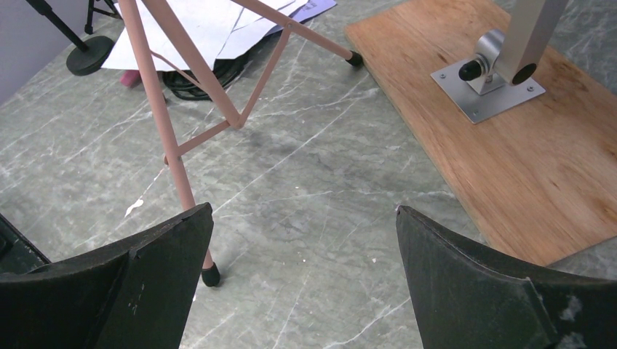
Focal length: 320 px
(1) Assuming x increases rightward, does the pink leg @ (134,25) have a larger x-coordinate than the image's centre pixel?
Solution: no
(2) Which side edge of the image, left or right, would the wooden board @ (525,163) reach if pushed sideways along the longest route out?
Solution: left
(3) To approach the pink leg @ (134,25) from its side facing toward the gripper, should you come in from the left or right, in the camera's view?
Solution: right
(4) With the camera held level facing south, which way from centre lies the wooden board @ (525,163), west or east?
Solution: west
